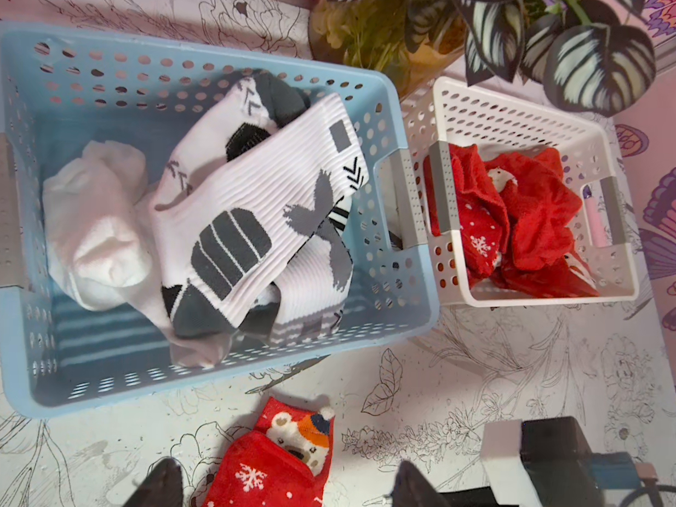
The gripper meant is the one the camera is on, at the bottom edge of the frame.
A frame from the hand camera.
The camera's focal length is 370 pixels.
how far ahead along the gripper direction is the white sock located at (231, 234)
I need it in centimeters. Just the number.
17.0
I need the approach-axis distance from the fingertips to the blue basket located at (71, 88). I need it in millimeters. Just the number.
226
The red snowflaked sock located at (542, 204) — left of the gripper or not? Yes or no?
No.
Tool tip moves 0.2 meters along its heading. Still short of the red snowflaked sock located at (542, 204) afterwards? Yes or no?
Yes.
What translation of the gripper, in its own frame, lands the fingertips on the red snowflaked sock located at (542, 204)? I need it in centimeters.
right: 27.3, down: 2.9, forward: 32.1
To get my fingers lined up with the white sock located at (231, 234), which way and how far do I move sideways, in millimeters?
left: 38
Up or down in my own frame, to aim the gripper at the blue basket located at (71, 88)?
up
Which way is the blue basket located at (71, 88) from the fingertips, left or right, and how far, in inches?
left: 6.0
